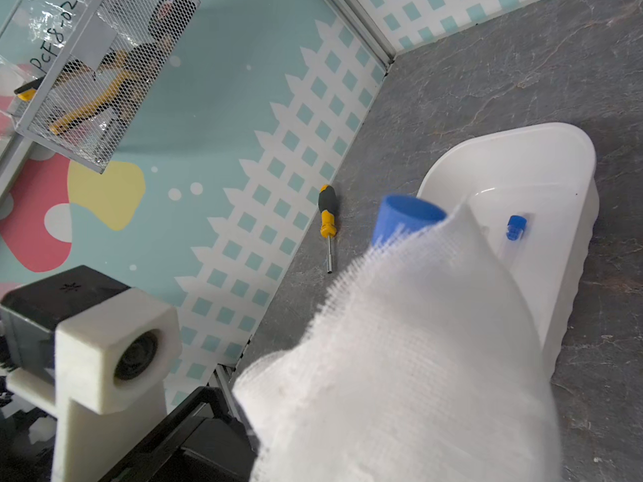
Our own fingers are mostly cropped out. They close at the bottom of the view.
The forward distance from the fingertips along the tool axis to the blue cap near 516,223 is 25.3cm.
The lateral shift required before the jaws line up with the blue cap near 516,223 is 14.4cm to the right.
